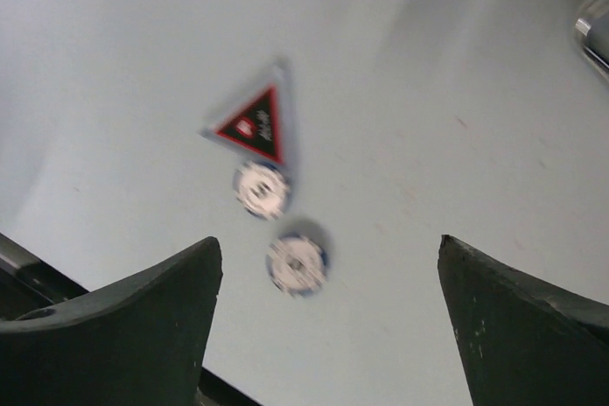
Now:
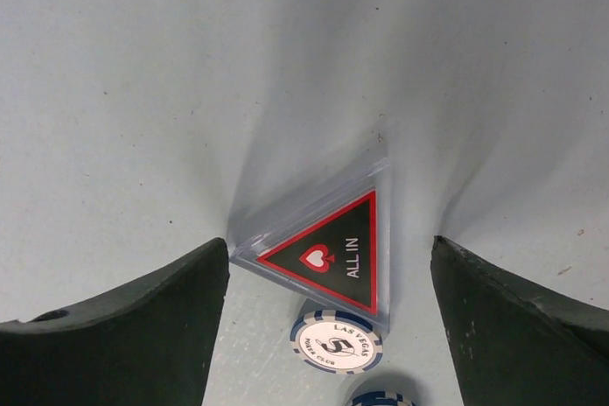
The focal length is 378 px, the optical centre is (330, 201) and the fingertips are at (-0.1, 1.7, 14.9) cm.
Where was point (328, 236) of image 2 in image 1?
[250, 113]
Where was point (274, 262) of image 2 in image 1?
[223, 132]
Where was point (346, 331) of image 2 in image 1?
[265, 175]
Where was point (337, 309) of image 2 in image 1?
[258, 160]
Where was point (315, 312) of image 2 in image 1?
[246, 165]
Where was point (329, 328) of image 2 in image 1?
[255, 175]
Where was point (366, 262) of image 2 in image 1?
[272, 130]
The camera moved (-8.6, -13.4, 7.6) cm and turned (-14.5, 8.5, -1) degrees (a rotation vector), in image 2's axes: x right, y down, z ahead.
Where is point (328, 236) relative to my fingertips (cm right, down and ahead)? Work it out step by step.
In image 1: (250, 113)
Lens distortion: small
With the camera's turn undone = (250, 113) rotated by (14.5, -8.5, 1) degrees = (180, -6)
Parallax in y = -6 - 236 = -242 px
Pixels from centre = -6 - 201 = -207 px
Depth = (focal length * move down - pixels from centre * move ahead) / parallax = (378 * (-13.4) - (-207) * 7.6) / (-242) = (-5065.2 - (-1573.2)) / (-242) = -3492 / (-242) = 14.4 cm
Right of the camera = (x - centre x) * depth / focal length = (328 - 330) * 14.4 / 378 = -0.1 cm
Down from the camera = (y - centre y) * depth / focal length = (236 - 201) * 14.4 / 378 = 1.3 cm
From the fingertips = (right, down, depth) - fingertips = (-0.1, 1.3, 14.4) - (-0.1, 1.7, 14.9) = (0.0, -0.4, -0.5) cm
Would closing now pinch that exact spot? yes
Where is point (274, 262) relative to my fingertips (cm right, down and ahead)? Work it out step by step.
In image 1: (223, 132)
Lens distortion: small
With the camera's turn undone = (223, 132) rotated by (14.5, -8.5, 1) degrees = (149, 15)
Parallax in y = 15 - 262 = -247 px
Pixels from centre = 15 - 201 = -186 px
Depth = (focal length * move down - pixels from centre * move ahead) / parallax = (378 * (-13.4) - (-186) * 7.6) / (-247) = (-5065.2 - (-1413.6)) / (-247) = -3651.6 / (-247) = 14.8 cm
Right of the camera = (x - centre x) * depth / focal length = (274 - 330) * 14.8 / 378 = -2.2 cm
Down from the camera = (y - centre y) * depth / focal length = (262 - 201) * 14.8 / 378 = 2.4 cm
From the fingertips = (right, down, depth) - fingertips = (-2.2, 2.4, 14.8) - (-0.1, 1.7, 14.9) = (-2.1, 0.7, -0.1) cm
Would closing now pinch that exact spot? maybe
